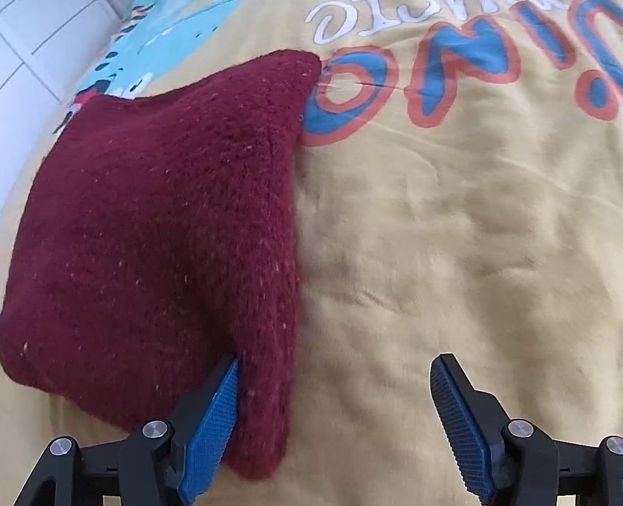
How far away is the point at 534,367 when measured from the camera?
0.11 meters

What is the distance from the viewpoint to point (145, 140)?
0.18 meters

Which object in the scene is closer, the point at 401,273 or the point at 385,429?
the point at 385,429

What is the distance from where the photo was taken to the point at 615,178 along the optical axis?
129mm

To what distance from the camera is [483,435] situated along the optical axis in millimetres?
67

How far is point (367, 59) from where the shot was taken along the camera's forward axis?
0.813 ft

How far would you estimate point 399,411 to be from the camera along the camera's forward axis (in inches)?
5.13

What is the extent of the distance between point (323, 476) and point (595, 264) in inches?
6.05

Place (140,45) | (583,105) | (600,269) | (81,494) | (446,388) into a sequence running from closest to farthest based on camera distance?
(81,494), (446,388), (600,269), (583,105), (140,45)

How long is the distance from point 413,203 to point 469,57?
13.6 cm

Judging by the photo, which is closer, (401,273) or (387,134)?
(401,273)

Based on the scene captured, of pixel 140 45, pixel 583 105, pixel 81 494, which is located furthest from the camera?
pixel 140 45

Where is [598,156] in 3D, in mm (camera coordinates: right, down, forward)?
(155, -56, 138)

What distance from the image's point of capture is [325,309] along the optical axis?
0.17m

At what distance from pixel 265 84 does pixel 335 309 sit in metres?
0.13

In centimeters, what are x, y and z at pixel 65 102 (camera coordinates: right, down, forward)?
(-70.4, -42.8, 73.9)

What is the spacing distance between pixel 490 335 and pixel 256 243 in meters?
0.10

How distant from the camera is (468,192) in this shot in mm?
163

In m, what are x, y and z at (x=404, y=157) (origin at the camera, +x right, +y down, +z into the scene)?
(0.052, -0.055, 0.190)

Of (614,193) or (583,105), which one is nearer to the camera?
(614,193)

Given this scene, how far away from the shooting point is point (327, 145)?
0.22 m

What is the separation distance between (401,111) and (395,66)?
56 millimetres

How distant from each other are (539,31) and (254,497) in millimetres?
374
